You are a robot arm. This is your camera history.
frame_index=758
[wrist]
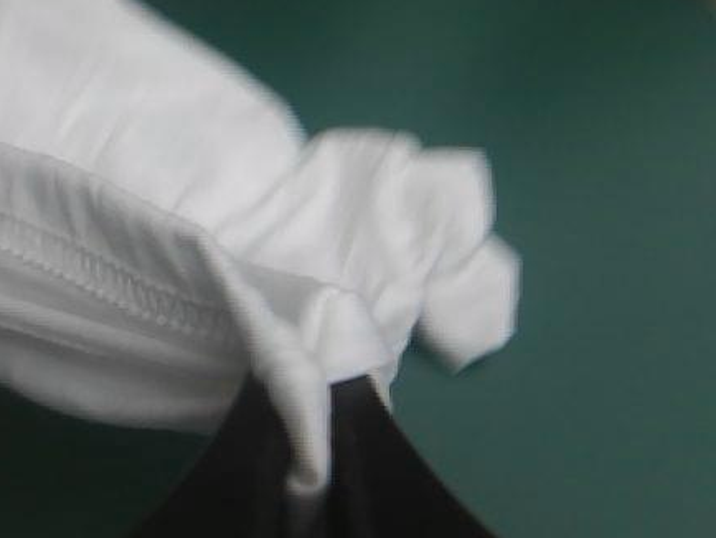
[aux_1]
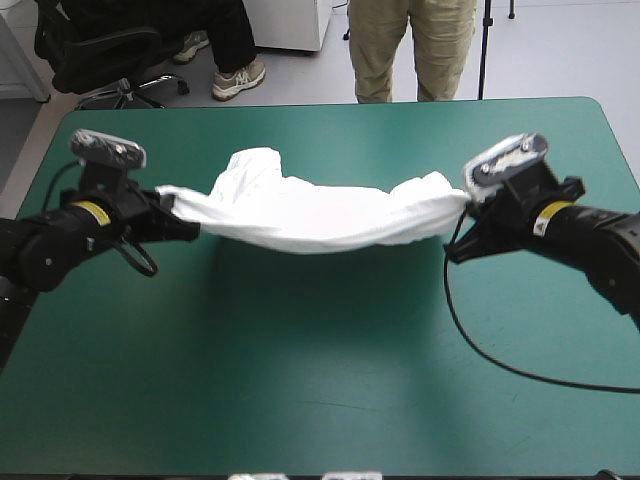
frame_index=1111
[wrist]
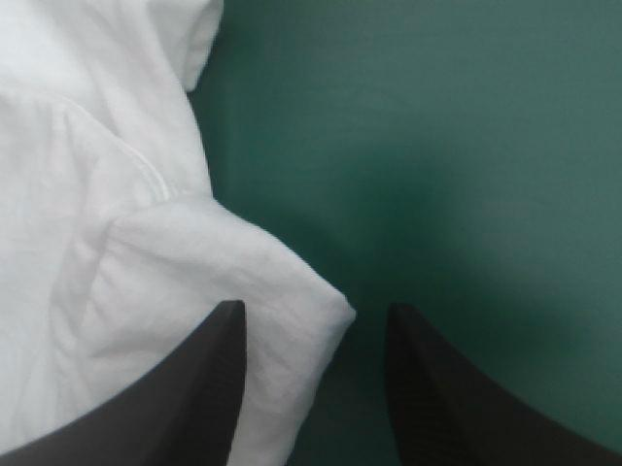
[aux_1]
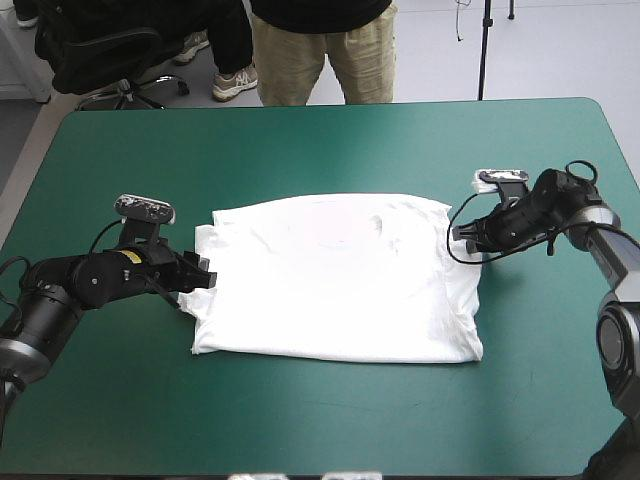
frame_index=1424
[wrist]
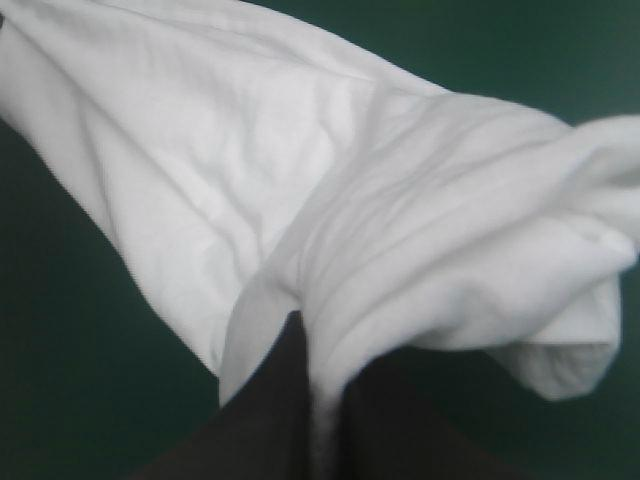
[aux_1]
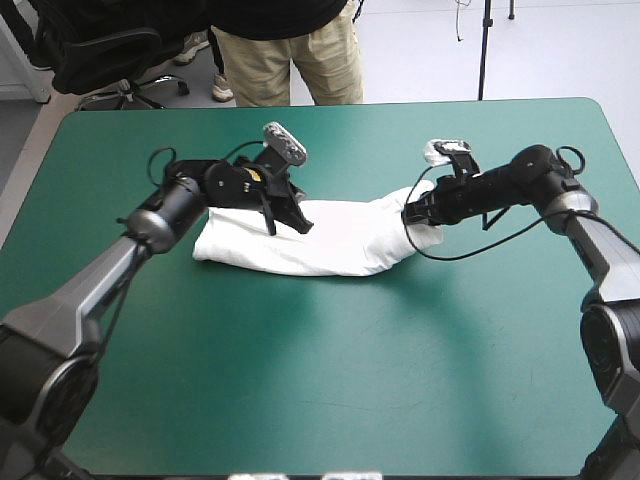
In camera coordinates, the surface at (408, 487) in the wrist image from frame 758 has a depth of 88 mm.
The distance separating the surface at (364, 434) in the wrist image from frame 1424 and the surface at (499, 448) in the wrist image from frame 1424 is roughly 134 mm.
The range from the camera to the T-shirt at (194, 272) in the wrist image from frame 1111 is 125 mm.
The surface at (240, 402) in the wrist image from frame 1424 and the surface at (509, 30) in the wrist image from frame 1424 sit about 189 mm from each other.
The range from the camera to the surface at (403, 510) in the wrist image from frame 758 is 83 mm.
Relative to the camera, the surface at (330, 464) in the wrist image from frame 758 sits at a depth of 94 mm.
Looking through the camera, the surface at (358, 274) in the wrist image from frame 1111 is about 142 mm away.
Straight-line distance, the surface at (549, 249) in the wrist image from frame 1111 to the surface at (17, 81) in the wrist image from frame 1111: 163 mm.
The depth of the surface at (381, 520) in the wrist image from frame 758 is 81 mm.
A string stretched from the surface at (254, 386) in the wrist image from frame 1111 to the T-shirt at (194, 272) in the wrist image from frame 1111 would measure 34 mm.
